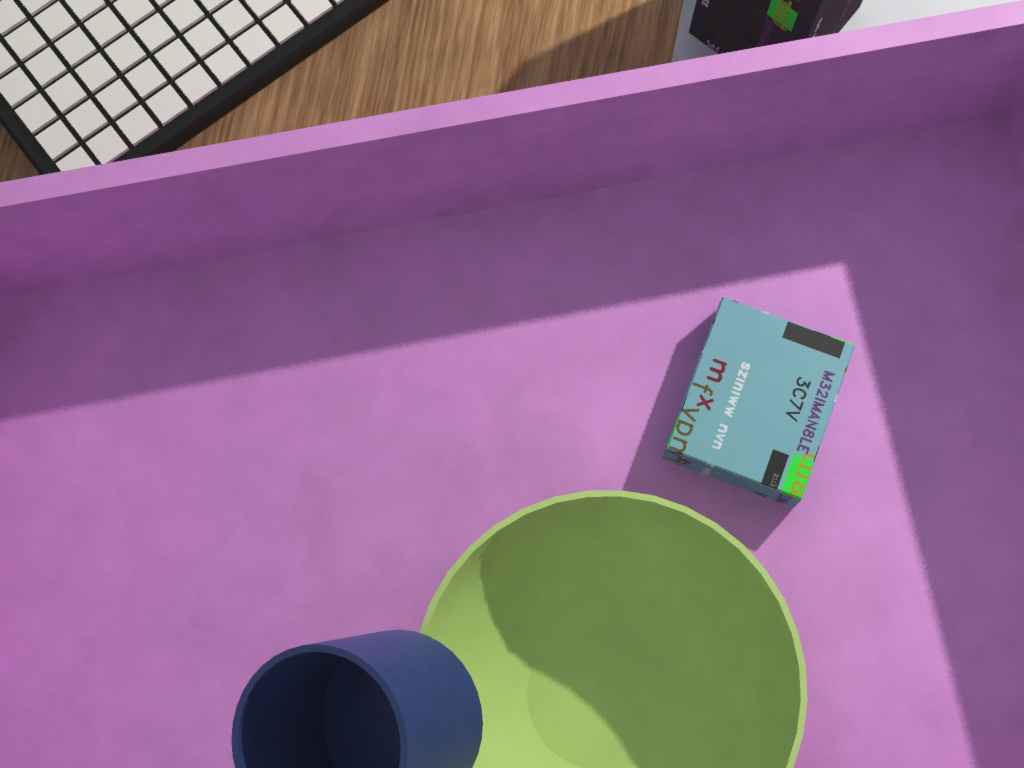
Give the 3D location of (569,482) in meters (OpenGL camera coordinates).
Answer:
(0.029, -0.050, -0.859)

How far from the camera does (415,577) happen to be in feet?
2.776

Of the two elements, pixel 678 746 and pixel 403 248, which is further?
pixel 403 248

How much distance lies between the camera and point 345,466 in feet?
2.822

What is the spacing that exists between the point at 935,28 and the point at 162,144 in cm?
39.7

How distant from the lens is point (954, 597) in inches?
33.34

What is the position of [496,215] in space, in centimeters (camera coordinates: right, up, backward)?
(-0.8, 8.9, -89.5)

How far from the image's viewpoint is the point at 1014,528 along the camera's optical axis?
856mm

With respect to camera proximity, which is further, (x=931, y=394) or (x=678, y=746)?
(x=931, y=394)

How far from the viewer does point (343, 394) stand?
87.0 centimetres

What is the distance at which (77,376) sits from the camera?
0.870 metres

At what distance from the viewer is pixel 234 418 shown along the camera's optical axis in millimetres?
866

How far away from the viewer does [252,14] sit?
0.912m

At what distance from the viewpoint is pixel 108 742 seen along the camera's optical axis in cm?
82.4

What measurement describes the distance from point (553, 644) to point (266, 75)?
0.337 metres

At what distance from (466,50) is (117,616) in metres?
0.352

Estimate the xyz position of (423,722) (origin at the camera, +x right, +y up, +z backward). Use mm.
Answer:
(-36, -138, -691)

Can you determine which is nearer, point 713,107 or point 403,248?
point 713,107

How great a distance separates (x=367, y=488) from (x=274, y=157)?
179mm

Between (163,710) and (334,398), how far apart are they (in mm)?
176

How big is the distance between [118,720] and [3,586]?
0.089 metres
